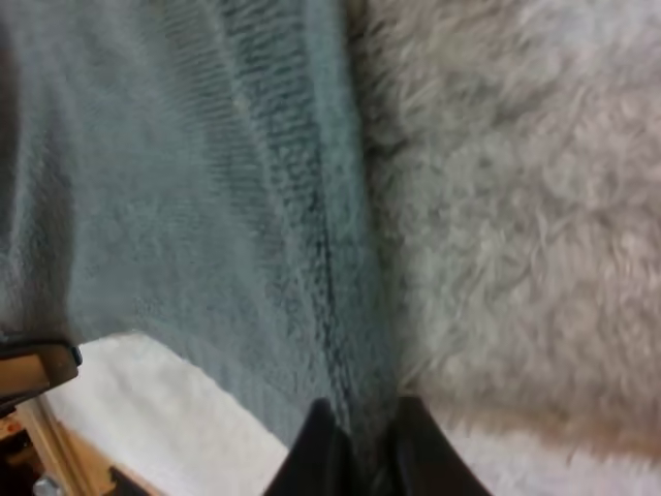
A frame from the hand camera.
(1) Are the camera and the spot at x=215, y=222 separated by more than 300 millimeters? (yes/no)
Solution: no
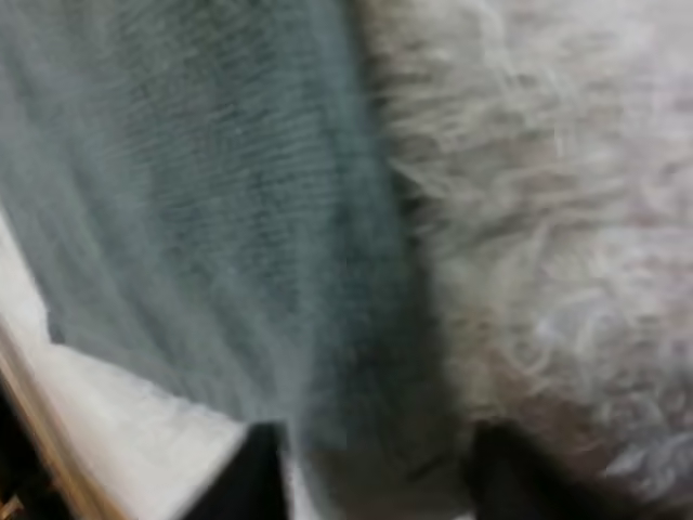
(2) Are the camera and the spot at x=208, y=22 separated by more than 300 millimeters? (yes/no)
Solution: no
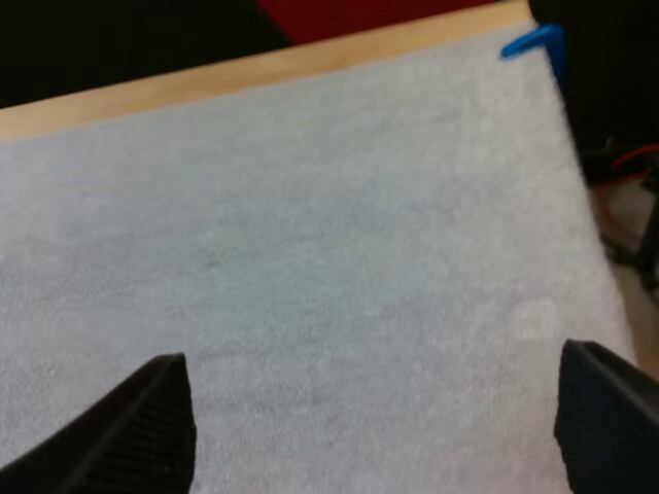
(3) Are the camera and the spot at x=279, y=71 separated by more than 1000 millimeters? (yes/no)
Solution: no
